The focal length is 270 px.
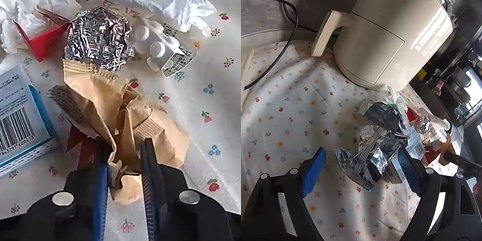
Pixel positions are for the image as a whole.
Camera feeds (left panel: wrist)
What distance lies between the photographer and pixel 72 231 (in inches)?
2.86

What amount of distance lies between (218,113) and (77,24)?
0.109 meters

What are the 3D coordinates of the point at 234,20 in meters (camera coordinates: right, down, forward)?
(0.086, -0.072, 0.181)

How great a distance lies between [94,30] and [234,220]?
0.140m

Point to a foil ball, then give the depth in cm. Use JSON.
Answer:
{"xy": [100, 39], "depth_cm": 17.2}

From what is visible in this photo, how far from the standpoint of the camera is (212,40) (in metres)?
0.178

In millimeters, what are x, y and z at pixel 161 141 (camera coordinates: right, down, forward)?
(20, 11, 133)

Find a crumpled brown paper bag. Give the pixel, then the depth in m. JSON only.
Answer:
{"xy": [122, 123], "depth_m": 0.132}

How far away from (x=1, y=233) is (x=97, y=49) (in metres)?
0.133

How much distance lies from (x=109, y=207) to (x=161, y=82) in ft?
0.294

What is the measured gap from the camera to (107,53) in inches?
6.91

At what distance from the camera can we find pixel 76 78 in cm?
13.7

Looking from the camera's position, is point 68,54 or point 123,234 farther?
point 68,54

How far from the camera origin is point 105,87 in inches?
5.51

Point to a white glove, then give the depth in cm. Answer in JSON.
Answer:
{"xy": [158, 4], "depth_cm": 12.9}

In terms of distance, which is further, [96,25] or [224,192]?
[96,25]

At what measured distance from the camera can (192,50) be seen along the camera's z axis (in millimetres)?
182

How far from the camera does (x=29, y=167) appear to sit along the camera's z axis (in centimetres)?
18.0

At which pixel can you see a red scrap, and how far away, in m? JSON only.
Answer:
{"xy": [45, 39], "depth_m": 0.188}

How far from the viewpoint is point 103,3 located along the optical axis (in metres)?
0.160
